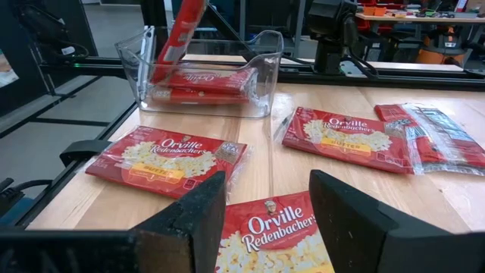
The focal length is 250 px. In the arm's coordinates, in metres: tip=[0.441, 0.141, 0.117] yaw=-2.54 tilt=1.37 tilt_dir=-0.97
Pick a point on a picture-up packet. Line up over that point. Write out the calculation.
Picture-up packet: at (273, 243)
Spot straight below the gripper: below the picture
Gap right in the picture ≈ 0.012 m
Gap up in the picture ≈ 0.040 m
Picture right, in the arm's axes = (cos(yaw), sin(yaw)) = (cos(-2.54), sin(-2.54)) = (-0.824, -0.566)
Picture up, in the arm's axes = (-sin(yaw), cos(yaw)) = (0.566, -0.824)
Move = gap right × picture right + gap up × picture up = 0.012 × (-0.824, -0.566) + 0.040 × (0.566, -0.824) = (0.013, -0.040) m
Target = tip + move = (0.441, 0.141) + (0.013, -0.040) = (0.454, 0.101) m
Length of the move = √(0.013² + (-0.040)²) = 0.042 m
Already lined up (within 0.02 m)? 0.042 ≥ 0.02, so no
